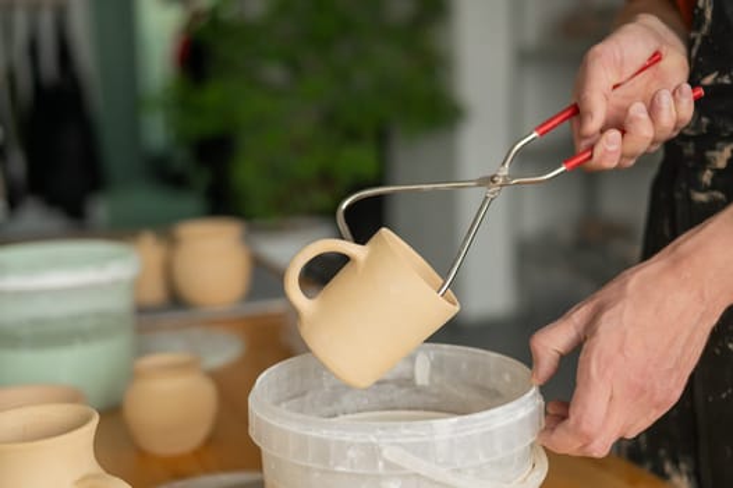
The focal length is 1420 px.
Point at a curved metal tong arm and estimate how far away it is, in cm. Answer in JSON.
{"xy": [399, 190], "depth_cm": 97.5}
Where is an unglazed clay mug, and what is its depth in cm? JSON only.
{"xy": [368, 306], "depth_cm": 92.6}
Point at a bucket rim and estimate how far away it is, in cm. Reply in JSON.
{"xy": [388, 427], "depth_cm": 87.4}
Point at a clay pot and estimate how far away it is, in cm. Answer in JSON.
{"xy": [170, 403], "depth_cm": 115.8}
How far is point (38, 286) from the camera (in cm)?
121.4
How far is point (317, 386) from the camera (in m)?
1.019
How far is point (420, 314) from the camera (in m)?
0.929
